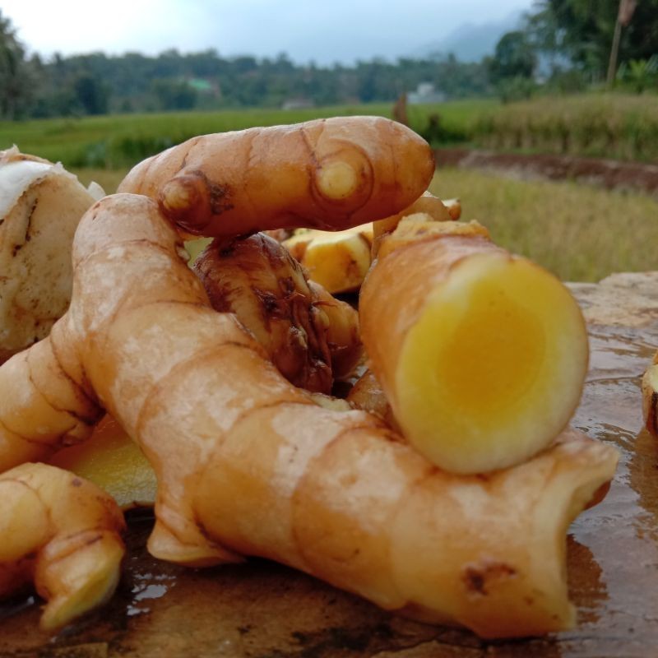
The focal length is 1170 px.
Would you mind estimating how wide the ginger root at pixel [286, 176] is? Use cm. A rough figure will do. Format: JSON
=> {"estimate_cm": 2}
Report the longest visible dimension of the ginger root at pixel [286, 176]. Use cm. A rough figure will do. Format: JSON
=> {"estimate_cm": 6}
